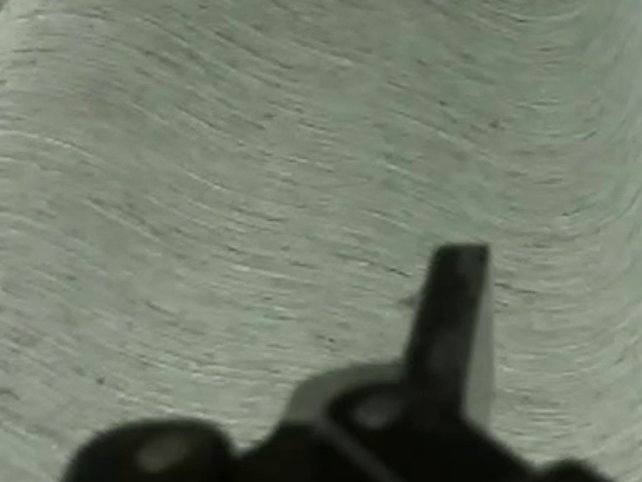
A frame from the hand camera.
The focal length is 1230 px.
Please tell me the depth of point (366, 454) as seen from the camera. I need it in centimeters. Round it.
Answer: Roughly 11cm.
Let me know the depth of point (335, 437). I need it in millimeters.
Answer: It's roughly 117mm from the lens.
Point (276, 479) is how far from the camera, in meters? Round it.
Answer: Approximately 0.12m.
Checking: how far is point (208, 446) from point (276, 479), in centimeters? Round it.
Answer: Just about 1cm.
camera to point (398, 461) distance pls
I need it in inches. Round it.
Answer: About 4in from the camera.
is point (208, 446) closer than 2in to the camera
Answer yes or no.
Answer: No.
